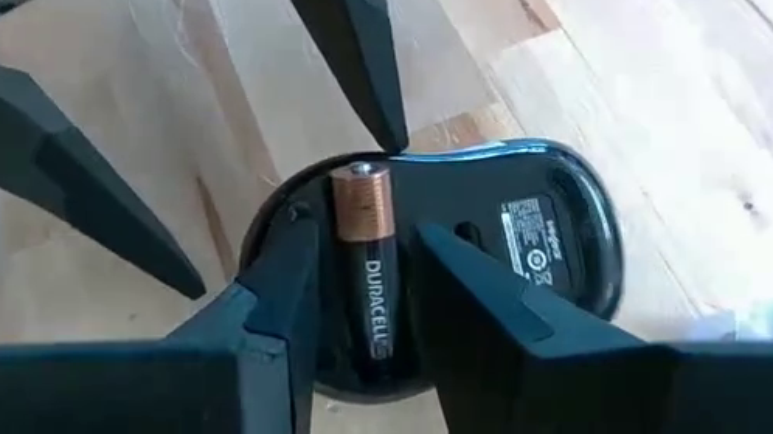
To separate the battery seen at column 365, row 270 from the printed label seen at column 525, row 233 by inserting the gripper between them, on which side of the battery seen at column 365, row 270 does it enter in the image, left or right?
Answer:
right
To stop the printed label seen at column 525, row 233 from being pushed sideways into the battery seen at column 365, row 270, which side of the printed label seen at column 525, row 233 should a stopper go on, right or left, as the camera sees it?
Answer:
left
